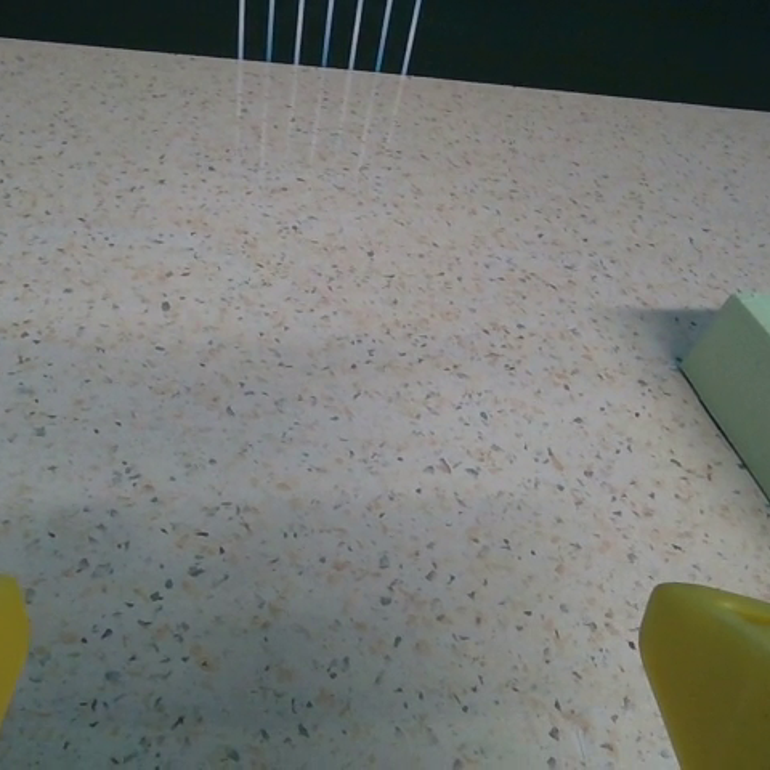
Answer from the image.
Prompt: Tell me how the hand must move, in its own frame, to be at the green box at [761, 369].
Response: Right by 0.150 meters, down by 0.021 meters, forward by 0.131 meters.

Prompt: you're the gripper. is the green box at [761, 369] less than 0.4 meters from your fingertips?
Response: Yes.

